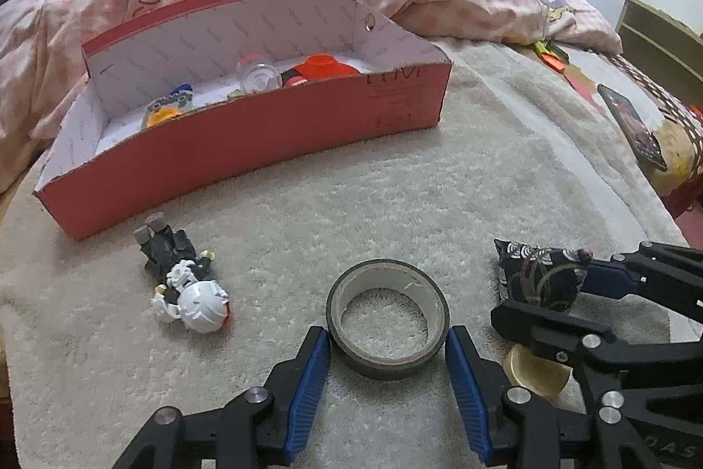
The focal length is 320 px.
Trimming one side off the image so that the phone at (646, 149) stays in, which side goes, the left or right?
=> Left.
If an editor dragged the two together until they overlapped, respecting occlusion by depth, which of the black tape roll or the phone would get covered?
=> The phone.
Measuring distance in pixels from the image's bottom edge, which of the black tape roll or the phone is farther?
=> The phone.
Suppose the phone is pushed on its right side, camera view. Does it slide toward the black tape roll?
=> Yes.
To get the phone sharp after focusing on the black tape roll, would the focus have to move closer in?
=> No.
